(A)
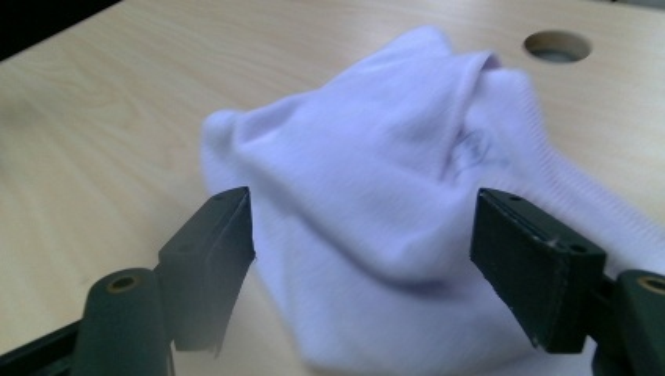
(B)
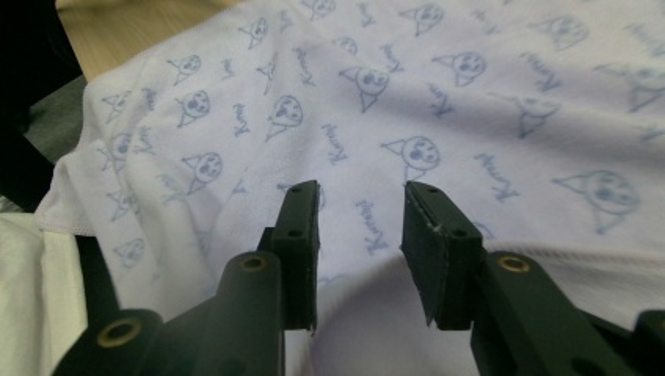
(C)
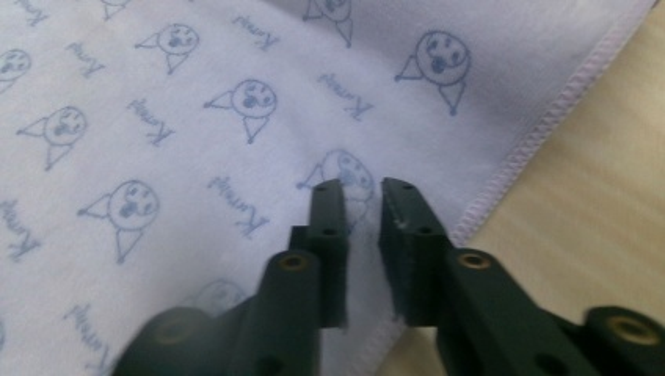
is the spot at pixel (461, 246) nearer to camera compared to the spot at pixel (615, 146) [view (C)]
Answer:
yes
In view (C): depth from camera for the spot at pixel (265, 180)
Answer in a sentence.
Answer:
From the lens, the spot at pixel (265, 180) is about 0.115 m away.
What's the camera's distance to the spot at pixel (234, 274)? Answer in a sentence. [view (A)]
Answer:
The spot at pixel (234, 274) appears at a camera distance of 0.083 m.
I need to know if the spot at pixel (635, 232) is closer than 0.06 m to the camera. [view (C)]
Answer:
no
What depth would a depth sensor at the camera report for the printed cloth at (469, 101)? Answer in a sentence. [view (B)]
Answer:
Along the camera's viewing axis, the printed cloth at (469, 101) is 0.194 m out.
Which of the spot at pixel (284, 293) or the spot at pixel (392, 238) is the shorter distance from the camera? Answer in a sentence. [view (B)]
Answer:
In the comparison between the spot at pixel (284, 293) and the spot at pixel (392, 238), the closer to the camera is the spot at pixel (284, 293).
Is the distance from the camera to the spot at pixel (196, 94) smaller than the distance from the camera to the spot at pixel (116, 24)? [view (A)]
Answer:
yes
